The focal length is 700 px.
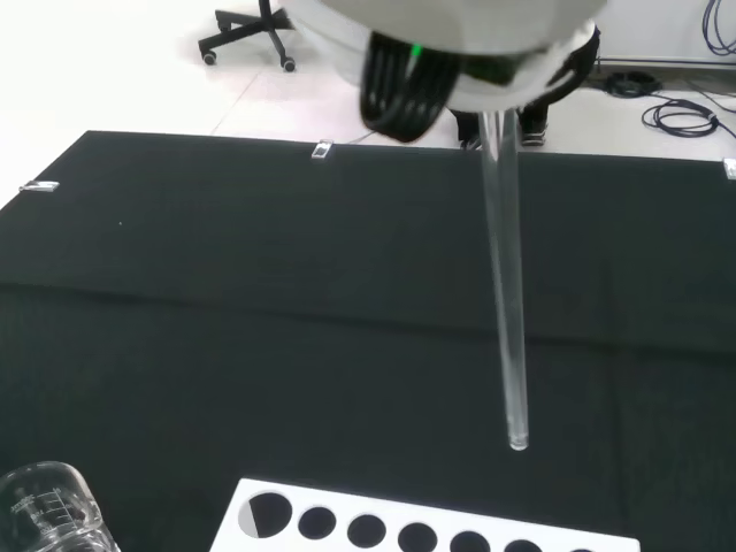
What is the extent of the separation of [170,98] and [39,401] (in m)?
2.24

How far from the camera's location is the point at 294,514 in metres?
0.41

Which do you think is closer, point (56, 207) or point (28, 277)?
point (28, 277)

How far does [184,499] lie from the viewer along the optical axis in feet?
1.71

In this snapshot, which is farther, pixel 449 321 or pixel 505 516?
pixel 449 321

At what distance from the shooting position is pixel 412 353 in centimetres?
62.7

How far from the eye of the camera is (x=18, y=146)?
2.39 metres

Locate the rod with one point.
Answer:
[506,289]

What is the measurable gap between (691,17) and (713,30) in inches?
3.76

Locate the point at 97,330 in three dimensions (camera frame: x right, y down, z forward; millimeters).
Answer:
(-261, 51, 674)

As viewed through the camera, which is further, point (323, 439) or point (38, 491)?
point (323, 439)

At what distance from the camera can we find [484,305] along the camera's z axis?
67.2 centimetres

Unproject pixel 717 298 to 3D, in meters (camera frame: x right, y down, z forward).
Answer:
(0.323, 0.020, 0.663)

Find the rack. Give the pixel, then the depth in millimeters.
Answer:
(426, 530), 403 millimeters

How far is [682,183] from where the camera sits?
2.695ft

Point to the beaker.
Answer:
(52, 511)

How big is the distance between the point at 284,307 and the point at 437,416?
0.654 feet

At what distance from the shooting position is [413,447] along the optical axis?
1.791ft

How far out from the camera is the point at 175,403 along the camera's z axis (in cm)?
59.5

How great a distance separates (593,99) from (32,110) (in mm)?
2086
